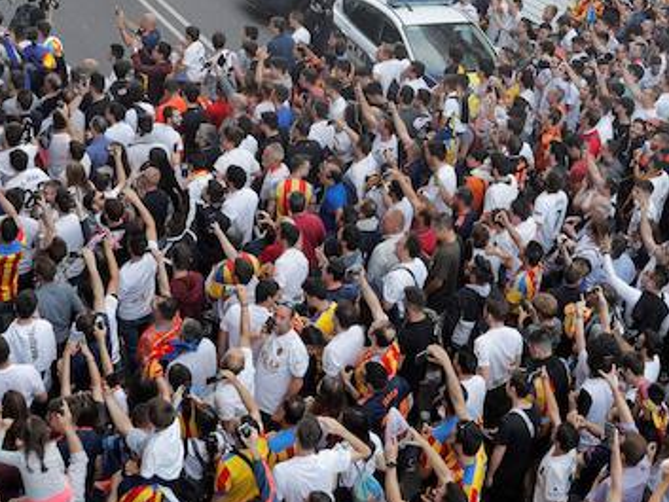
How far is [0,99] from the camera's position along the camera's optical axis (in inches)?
422

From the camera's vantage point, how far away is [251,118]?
10.2 metres

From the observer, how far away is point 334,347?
719 centimetres

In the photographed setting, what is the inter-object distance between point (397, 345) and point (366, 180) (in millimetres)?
2532

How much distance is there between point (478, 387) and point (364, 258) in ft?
7.27

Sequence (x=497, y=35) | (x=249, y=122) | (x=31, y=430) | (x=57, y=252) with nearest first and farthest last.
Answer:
(x=31, y=430)
(x=57, y=252)
(x=249, y=122)
(x=497, y=35)

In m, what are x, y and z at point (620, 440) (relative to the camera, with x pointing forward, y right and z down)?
(6.37, 1.48, 0.97)

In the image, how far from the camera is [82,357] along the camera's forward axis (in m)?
7.58

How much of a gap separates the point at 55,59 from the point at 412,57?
159 inches

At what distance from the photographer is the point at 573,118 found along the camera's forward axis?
11.8 meters

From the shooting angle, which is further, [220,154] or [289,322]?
[220,154]

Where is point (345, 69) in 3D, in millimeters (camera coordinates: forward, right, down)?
(11859, 113, -1784)

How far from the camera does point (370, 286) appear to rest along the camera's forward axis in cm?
811

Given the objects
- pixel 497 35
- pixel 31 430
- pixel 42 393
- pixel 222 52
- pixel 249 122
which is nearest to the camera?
pixel 31 430

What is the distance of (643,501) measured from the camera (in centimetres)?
669

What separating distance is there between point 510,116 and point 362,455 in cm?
528

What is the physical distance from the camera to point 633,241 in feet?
31.3

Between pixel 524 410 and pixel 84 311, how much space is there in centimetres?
275

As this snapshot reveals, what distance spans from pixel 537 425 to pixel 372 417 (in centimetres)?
98

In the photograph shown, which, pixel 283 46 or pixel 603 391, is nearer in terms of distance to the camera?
pixel 603 391

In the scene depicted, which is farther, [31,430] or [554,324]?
[554,324]

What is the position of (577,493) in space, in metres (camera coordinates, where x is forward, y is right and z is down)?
(7.16, 1.40, 1.39)

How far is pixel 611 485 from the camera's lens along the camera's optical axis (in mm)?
6477
